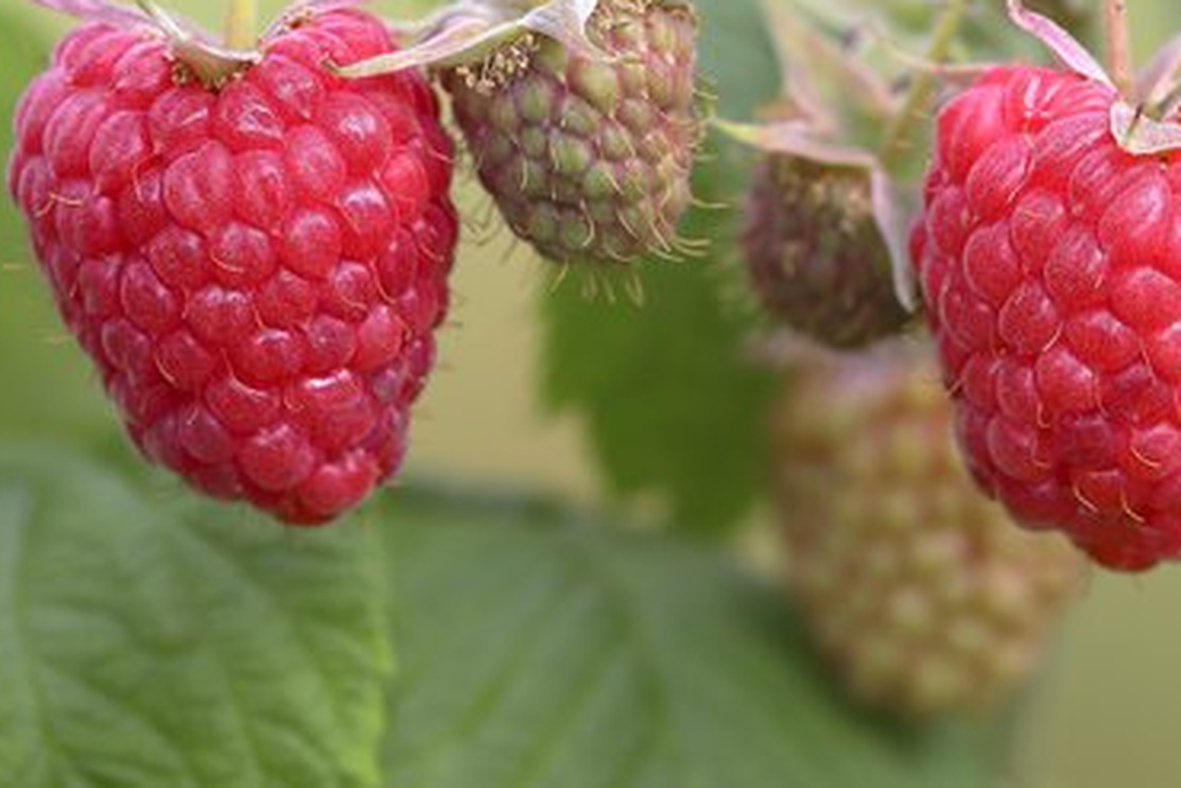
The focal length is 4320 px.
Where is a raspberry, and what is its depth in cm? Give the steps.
Location: (1118, 304)
Opposite edges: (1067, 36), (1144, 566)
Size in pixels = sqrt((1144 - 1067)^2 + (566 - 36)^2) = 536 px
Real size: about 2.1 cm
Distance = focal length * real size / size in pixels = 4320 * 2.1 / 536 = 16.9 cm
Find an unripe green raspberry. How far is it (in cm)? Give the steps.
Location: (904, 540)
Opposite edges: (812, 358), (987, 703)
Size in pixels = sqrt((987 - 812)^2 + (703 - 358)^2) = 387 px
Real size: about 2.1 cm
Distance = focal length * real size / size in pixels = 4320 * 2.1 / 387 = 23.4 cm
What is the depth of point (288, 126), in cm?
17.3
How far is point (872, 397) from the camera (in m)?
0.23
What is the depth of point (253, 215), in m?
0.17
